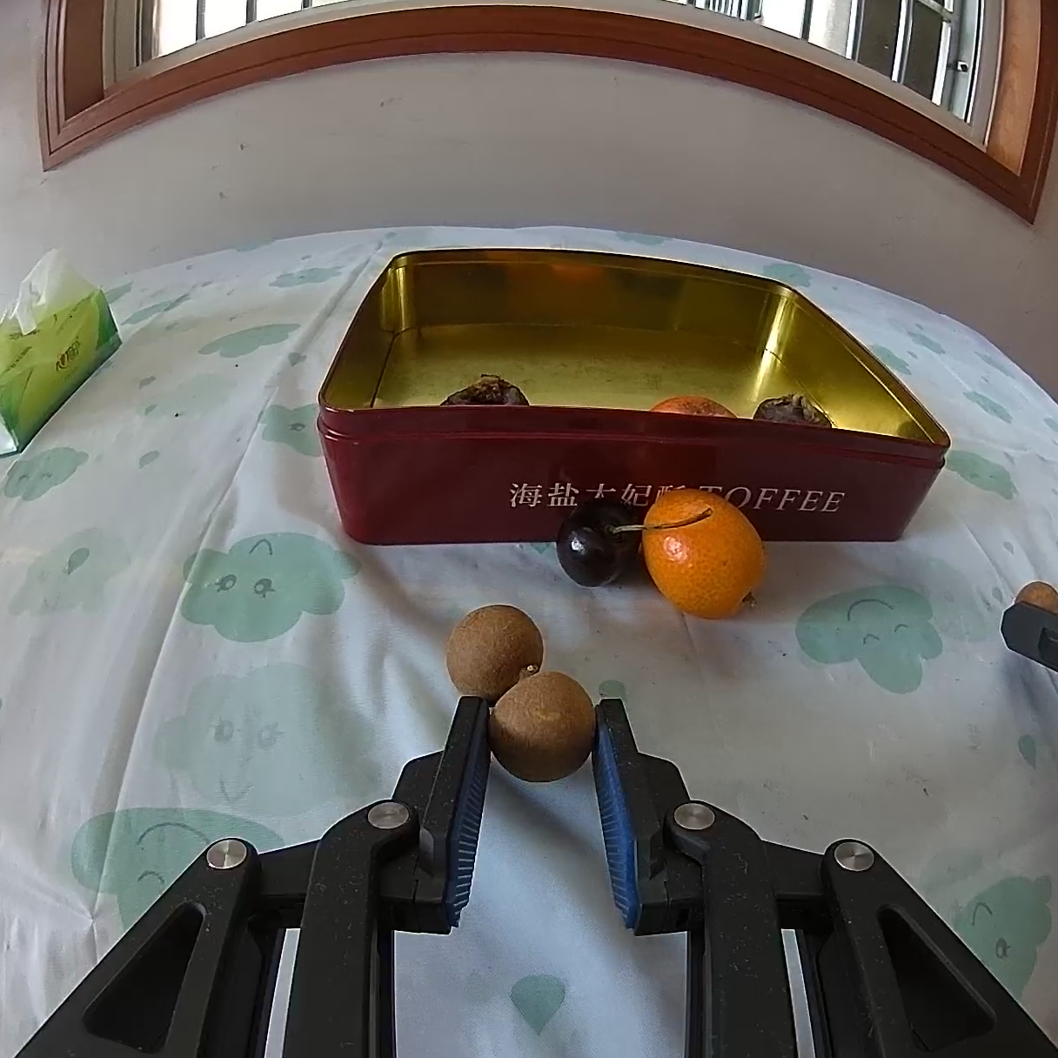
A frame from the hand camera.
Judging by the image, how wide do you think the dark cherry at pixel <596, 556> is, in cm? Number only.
2.3
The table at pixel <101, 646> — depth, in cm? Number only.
13.7
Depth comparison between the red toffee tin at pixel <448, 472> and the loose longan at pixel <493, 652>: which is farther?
red toffee tin
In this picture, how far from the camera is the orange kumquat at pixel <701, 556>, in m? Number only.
0.143
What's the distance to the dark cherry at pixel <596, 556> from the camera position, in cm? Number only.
15.3
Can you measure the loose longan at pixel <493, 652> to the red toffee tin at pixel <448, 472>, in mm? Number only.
61
